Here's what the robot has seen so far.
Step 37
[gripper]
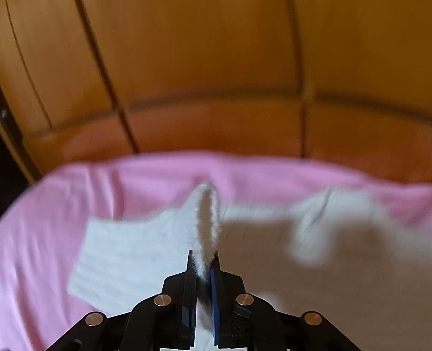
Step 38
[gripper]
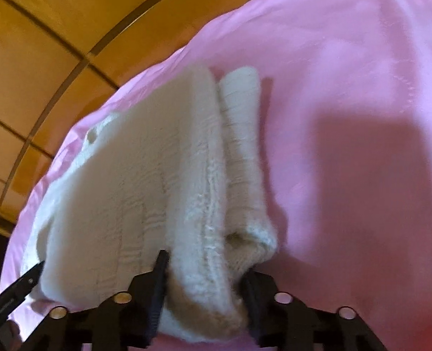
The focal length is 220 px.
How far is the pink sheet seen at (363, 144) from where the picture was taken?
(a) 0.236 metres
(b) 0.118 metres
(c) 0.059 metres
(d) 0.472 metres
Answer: (b)
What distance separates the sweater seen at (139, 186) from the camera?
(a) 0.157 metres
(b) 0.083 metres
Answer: (a)
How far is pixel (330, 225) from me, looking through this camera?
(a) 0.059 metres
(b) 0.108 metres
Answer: (b)
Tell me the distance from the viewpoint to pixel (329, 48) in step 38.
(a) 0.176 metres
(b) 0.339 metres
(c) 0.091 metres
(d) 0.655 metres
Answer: (a)
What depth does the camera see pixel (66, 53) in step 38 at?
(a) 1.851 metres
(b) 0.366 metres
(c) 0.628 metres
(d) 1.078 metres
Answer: (b)
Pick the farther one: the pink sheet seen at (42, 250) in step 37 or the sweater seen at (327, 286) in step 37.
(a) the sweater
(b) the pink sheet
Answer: (b)
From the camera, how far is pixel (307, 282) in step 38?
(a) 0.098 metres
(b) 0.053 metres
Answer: (a)
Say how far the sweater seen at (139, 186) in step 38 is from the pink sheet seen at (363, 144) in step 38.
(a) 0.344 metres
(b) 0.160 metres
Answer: (b)
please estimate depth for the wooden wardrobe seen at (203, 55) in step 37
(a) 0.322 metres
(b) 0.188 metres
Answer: (a)
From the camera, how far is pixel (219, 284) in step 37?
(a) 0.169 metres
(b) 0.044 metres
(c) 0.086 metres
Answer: (c)
